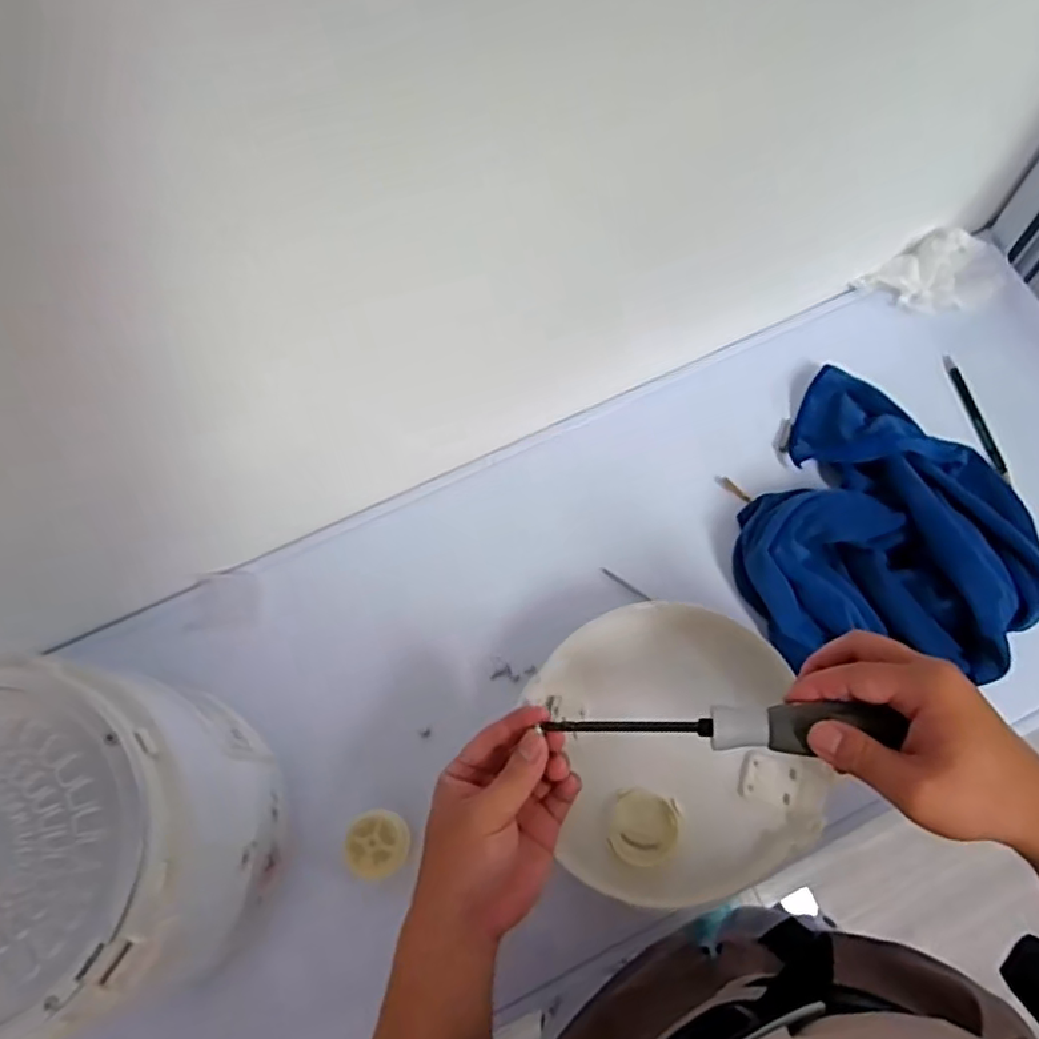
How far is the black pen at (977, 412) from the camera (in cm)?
67.1
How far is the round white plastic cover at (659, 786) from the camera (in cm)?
55.0
